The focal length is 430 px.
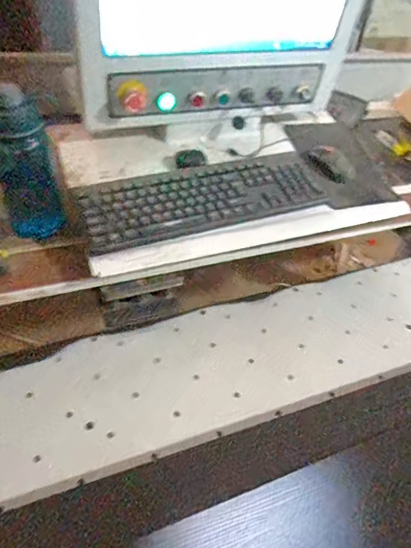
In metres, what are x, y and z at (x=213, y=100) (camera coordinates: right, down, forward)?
(0.015, -0.317, 0.776)

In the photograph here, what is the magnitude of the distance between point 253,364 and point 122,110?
489 mm

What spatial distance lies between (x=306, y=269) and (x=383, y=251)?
407mm

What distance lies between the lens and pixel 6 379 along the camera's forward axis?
0.66m

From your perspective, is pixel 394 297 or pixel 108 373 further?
pixel 394 297

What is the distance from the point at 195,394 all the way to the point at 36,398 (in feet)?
0.79

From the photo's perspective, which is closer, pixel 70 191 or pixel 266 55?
pixel 70 191

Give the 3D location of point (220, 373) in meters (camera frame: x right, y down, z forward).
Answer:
(0.025, 0.164, 0.704)

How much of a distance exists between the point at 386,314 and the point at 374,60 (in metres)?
1.19

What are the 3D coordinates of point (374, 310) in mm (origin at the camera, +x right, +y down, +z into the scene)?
(333, 71, 837)

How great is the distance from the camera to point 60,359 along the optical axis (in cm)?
69.1

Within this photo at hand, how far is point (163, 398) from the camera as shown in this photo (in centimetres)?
66.1

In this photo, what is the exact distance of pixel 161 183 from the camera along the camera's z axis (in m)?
0.72

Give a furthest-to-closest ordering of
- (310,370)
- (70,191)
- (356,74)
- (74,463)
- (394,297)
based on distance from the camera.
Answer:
(356,74) → (394,297) → (310,370) → (70,191) → (74,463)

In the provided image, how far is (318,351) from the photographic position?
2.485 ft

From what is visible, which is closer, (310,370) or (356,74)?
(310,370)

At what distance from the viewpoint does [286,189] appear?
770 mm

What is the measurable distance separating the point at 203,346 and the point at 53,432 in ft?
0.88

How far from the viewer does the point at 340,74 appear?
173.6 cm

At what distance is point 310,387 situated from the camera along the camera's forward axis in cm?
71.1

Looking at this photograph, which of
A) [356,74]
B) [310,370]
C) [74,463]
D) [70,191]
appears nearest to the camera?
[74,463]

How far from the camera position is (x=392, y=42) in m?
2.19

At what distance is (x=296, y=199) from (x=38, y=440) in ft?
1.85
